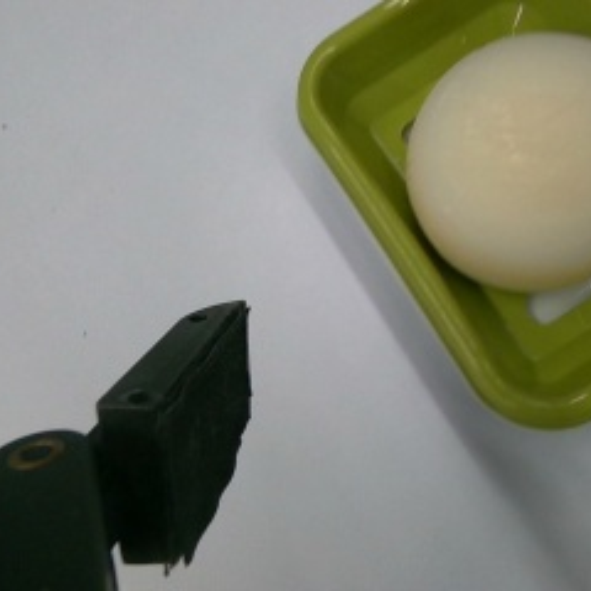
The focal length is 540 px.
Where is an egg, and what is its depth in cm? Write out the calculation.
Position in the image: (538, 141)
Edges: (539, 33), (539, 289)
Apparent span = 289 - 33 = 256 px
True span: about 6.6 cm
Distance = focal length * true span / apparent span = 540 * 6.6 / 256 = 13.9 cm
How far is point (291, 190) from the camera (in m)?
0.189
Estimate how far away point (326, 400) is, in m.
0.173
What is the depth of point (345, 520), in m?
0.164
